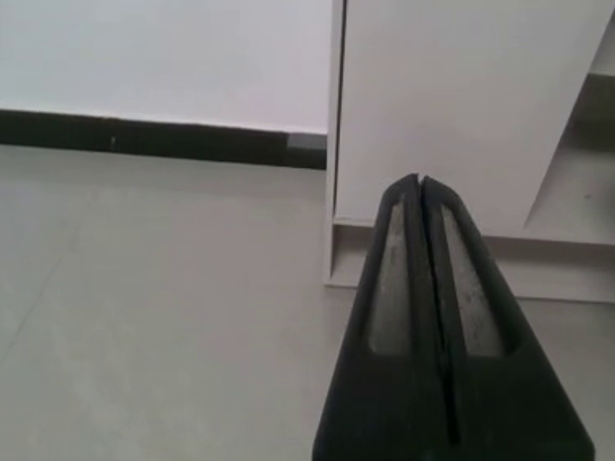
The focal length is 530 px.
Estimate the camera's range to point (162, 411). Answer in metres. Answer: Around 0.547 metres
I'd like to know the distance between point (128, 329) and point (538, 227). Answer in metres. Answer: Around 0.467 metres
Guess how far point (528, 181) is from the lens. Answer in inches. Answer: Around 19.7 inches
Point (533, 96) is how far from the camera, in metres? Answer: Around 0.432 metres
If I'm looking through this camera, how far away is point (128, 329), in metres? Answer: Around 0.609 metres
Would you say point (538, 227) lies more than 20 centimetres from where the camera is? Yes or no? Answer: Yes
